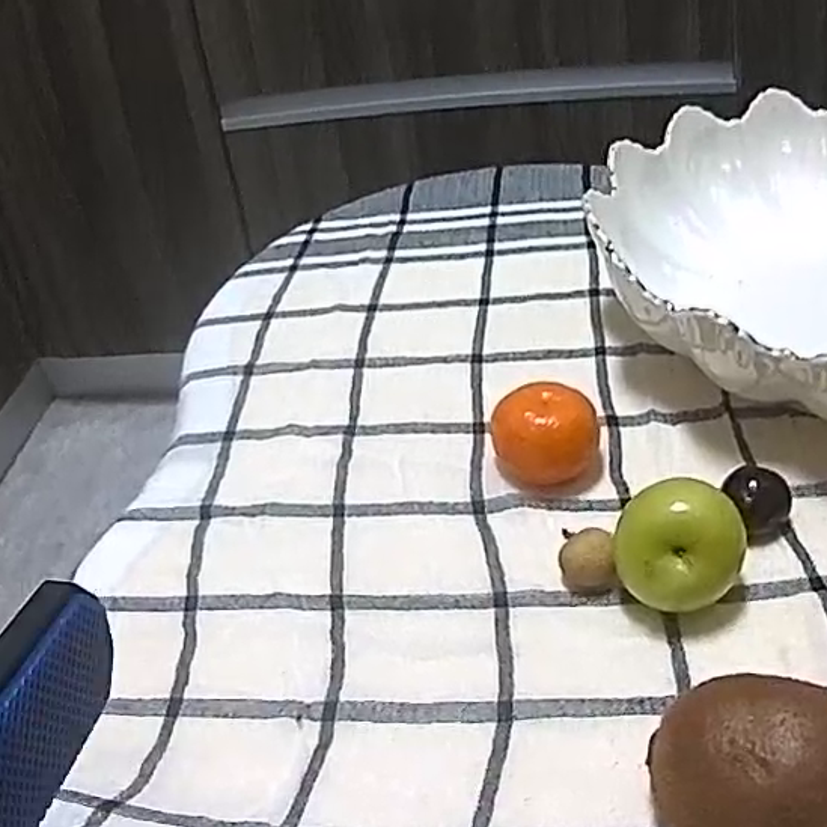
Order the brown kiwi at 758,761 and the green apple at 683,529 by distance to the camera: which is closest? The brown kiwi, I think.
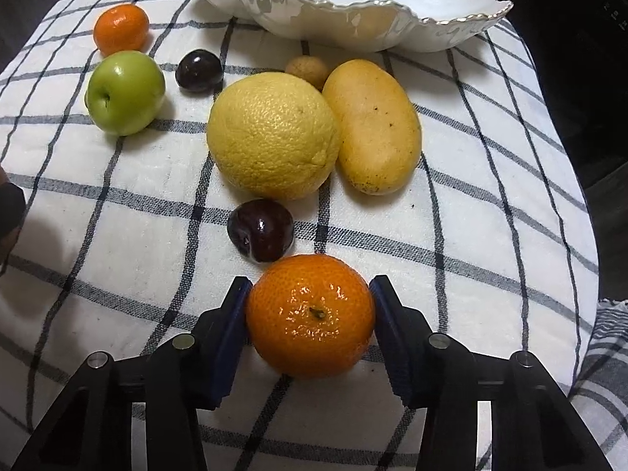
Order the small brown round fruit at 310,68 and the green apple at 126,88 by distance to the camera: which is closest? The green apple, I think.
